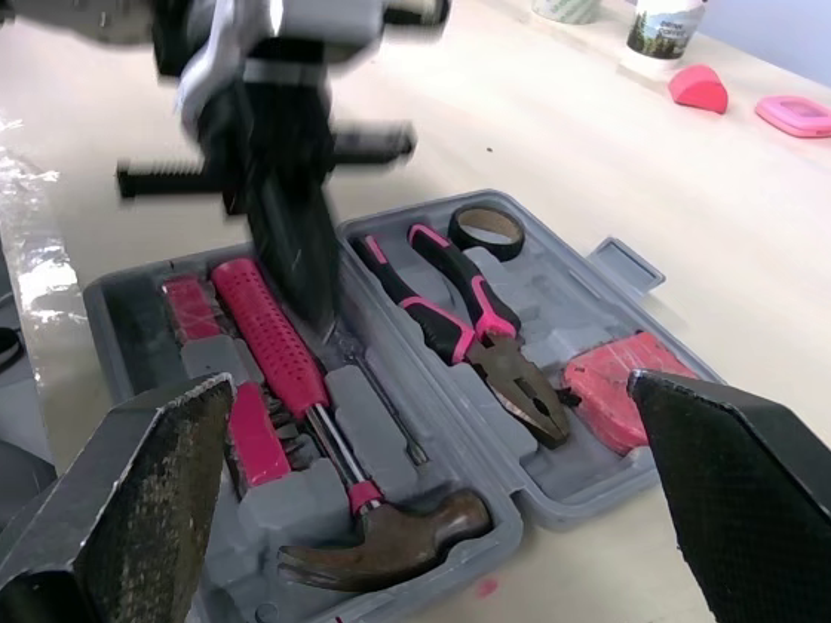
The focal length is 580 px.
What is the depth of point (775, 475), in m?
0.066
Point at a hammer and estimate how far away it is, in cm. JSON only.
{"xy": [404, 545], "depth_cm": 19.9}
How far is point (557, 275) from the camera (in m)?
0.330
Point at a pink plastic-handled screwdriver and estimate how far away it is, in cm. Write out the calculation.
Position in the image: (293, 374)
Endpoints: (279, 397), (320, 374)
Apparent size = √((320 - 279)² + (397 - 374)²) = 47 px
True size ≈ 2.1 cm
Depth = focal length × true size / apparent size = 580 × 2.1 / 47 = 25.9 cm
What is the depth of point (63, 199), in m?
0.365
